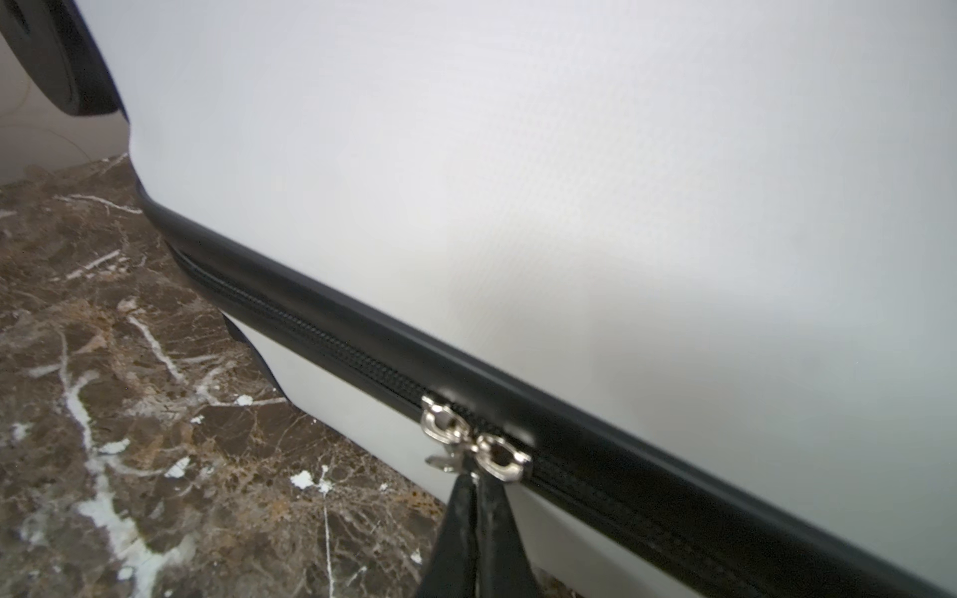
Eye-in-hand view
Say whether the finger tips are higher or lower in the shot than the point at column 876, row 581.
In the shot, the finger tips appear higher than the point at column 876, row 581.
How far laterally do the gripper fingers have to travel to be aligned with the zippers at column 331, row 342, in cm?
For the zippers at column 331, row 342: 4.1 centimeters left.
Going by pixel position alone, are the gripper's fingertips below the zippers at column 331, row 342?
Yes.
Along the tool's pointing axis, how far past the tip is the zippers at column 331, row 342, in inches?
Around 0.6 inches to go.
